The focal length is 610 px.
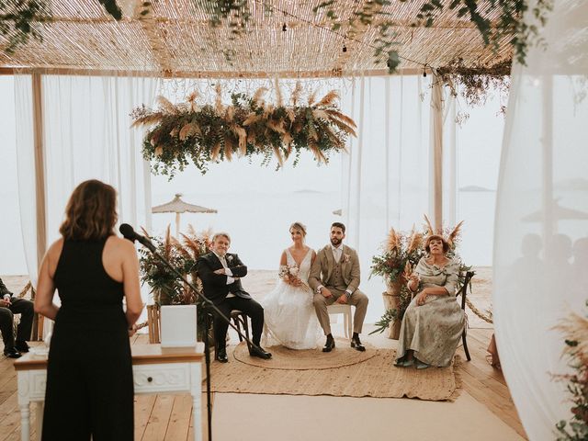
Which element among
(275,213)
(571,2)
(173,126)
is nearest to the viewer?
(571,2)

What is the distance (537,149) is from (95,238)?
1.88m

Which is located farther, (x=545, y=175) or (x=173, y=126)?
(x=173, y=126)

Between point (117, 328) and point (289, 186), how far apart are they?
25.6m

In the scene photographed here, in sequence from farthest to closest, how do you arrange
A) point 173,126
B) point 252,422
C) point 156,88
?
point 156,88, point 173,126, point 252,422

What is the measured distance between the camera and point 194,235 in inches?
252

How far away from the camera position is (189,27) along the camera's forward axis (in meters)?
5.49

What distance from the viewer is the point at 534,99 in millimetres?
2422

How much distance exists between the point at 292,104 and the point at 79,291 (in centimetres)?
363

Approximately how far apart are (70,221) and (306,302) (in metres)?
3.92

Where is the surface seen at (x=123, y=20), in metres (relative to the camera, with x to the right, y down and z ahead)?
(-1.49, -1.75, 5.34)

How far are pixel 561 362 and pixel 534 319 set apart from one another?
20 cm

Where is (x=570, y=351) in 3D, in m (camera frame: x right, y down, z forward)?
(1.07, 0.51, 2.37)

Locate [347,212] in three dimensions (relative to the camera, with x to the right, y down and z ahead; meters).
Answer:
(0.64, -0.09, 7.25)

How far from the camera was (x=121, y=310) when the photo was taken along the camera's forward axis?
2764 mm

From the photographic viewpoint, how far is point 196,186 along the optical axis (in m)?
31.7

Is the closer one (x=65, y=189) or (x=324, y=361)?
(x=324, y=361)

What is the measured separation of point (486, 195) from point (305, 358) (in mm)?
34495

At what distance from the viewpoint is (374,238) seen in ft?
23.6

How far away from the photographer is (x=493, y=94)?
6270 mm

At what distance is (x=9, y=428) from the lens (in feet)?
13.3

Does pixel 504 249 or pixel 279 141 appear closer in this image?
pixel 504 249

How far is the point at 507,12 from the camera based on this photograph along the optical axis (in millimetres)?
2463
